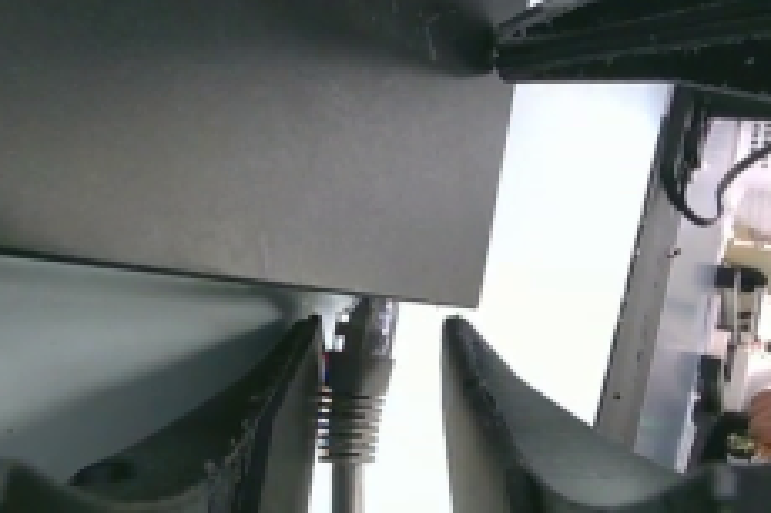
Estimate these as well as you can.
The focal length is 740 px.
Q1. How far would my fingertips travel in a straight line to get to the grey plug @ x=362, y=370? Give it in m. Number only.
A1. 0.007

